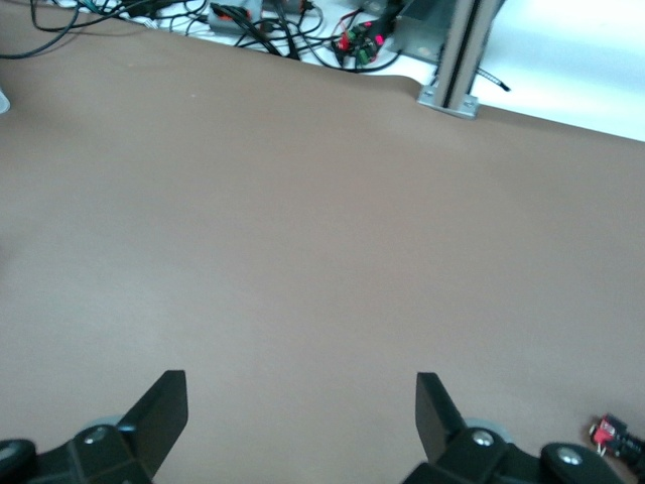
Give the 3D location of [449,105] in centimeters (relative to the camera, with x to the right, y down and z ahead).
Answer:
(17.2, -19.5, 53.7)

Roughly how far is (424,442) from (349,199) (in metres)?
0.364

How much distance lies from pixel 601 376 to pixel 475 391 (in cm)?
12.2

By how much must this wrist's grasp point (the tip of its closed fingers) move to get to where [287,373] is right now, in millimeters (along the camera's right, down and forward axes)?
(-26, 61, 212)

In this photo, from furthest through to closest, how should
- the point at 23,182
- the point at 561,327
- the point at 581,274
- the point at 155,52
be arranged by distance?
the point at 155,52 → the point at 23,182 → the point at 581,274 → the point at 561,327

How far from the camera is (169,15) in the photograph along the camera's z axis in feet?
2.273

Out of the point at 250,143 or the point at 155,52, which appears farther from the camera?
the point at 155,52

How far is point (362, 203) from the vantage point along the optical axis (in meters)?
0.473

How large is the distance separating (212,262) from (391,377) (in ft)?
0.750

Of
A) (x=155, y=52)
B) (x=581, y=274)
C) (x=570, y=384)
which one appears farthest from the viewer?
(x=155, y=52)

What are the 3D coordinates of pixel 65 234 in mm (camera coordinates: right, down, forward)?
(-312, -14, 464)

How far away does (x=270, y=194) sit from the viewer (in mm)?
484

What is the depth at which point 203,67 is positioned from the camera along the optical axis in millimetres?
613

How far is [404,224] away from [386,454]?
0.791 feet

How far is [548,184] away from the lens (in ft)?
1.573

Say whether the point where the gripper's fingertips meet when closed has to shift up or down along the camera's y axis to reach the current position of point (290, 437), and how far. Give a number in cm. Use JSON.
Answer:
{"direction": "down", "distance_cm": 10.9}

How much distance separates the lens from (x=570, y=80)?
581mm

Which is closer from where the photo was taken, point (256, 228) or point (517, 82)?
point (256, 228)

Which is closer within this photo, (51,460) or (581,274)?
(51,460)

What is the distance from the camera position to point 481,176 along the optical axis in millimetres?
488

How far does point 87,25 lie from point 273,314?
0.643 m

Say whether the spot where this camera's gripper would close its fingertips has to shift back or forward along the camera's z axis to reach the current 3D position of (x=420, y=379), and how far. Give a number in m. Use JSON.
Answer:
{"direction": "back", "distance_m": 0.022}

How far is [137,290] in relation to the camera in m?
0.424

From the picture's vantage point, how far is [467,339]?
1.273 ft

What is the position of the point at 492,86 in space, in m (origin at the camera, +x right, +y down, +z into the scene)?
(0.248, -0.238, 0.577)

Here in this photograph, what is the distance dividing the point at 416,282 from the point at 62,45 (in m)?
0.696

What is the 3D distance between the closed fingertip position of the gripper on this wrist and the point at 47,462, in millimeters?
88
